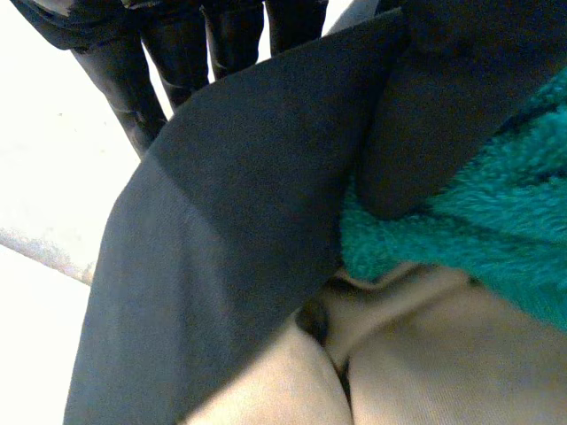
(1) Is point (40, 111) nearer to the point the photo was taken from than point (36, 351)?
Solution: no
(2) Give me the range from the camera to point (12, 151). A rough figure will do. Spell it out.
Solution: forty-two centimetres
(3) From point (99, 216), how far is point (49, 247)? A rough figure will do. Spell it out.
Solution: seven centimetres
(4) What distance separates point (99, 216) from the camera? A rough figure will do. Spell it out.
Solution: forty-seven centimetres
